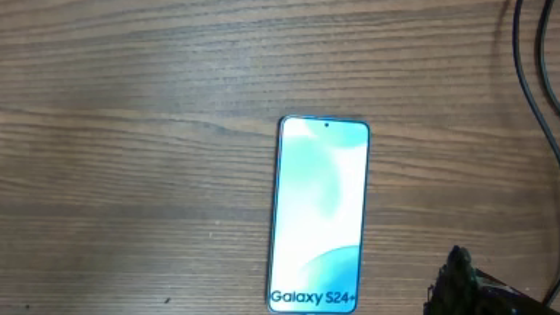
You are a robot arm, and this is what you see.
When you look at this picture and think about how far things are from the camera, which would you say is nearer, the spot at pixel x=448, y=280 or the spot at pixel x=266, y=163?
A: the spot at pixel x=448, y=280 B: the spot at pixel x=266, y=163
A
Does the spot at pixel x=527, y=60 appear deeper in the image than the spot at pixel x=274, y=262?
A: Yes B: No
A
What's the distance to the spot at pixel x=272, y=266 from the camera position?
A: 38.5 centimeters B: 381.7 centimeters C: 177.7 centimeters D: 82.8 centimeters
A
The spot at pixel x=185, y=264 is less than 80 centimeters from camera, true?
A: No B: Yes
B
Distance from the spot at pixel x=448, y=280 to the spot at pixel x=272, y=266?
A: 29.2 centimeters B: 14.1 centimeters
A
